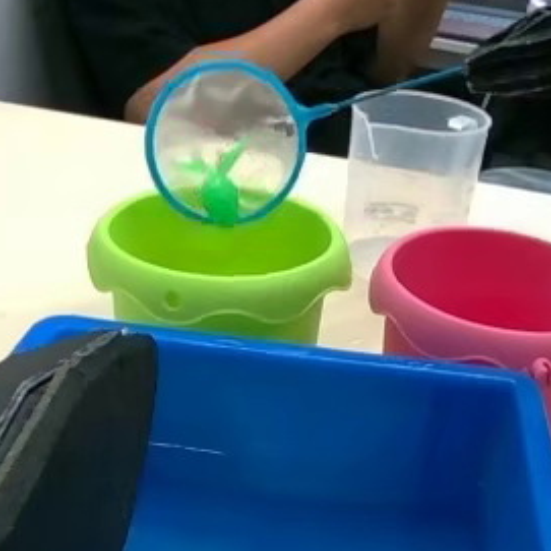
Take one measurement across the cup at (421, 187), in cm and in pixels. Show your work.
Physical size ≈ 9.0 cm
Endpoints: (347, 180), (473, 192)
Apparent size = √((473 − 347)² + (192 − 180)²) = 127 px
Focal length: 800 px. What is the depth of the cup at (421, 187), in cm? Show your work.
Depth = focal length × physical size ÷ apparent size = 800 × 9.0 ÷ 127 = 56.7 cm
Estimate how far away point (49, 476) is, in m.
0.066
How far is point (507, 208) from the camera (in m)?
0.729
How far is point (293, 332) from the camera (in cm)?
35.7
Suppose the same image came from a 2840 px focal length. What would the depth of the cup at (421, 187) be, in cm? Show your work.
Depth = focal length × physical size ÷ apparent size = 2840 × 9.0 ÷ 127 = 201.3 cm
